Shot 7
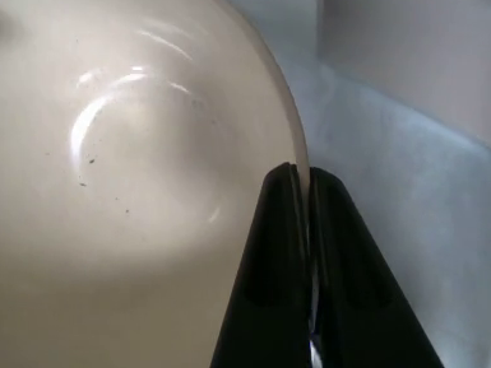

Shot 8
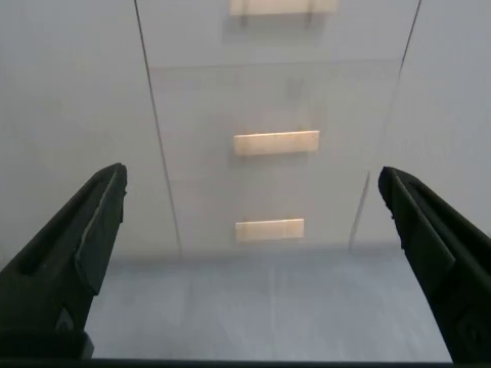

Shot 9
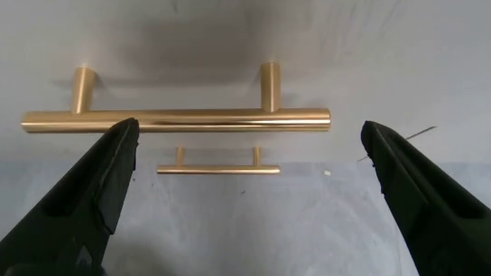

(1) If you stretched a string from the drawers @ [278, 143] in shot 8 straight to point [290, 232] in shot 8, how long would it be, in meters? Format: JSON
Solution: {"estimate_m": 0.251}
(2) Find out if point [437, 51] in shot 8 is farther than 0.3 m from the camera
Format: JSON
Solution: {"estimate": true}
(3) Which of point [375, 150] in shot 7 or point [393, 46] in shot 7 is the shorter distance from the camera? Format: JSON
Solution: {"estimate": "point [393, 46] in shot 7"}
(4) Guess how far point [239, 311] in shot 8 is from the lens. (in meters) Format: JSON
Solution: {"estimate_m": 0.764}
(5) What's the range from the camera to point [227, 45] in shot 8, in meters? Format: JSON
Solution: {"estimate_m": 0.465}
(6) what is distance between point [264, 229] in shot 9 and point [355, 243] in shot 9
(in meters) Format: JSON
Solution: {"estimate_m": 0.157}
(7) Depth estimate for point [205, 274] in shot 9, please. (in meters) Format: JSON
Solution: {"estimate_m": 0.515}
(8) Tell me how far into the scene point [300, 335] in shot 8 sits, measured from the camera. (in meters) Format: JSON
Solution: {"estimate_m": 0.726}
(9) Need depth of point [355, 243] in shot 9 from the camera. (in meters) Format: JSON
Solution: {"estimate_m": 0.516}
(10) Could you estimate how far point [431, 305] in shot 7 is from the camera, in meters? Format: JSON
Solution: {"estimate_m": 0.610}
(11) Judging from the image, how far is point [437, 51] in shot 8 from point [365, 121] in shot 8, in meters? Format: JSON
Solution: {"estimate_m": 0.140}
